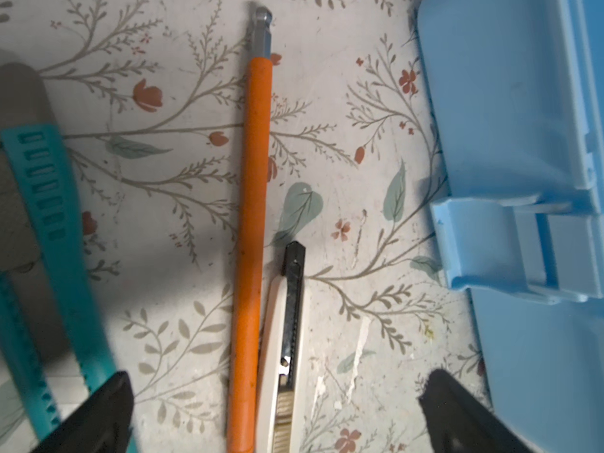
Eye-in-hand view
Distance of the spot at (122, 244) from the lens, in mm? Roughly 123 mm.
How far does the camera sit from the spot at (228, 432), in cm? Roughly 14.4 cm.
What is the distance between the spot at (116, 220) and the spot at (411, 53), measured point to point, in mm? Roughly 170 mm.
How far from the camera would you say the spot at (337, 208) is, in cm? Roughly 16.6 cm.
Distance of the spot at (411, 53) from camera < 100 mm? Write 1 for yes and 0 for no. 0
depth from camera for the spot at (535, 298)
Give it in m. Roughly 0.159 m.
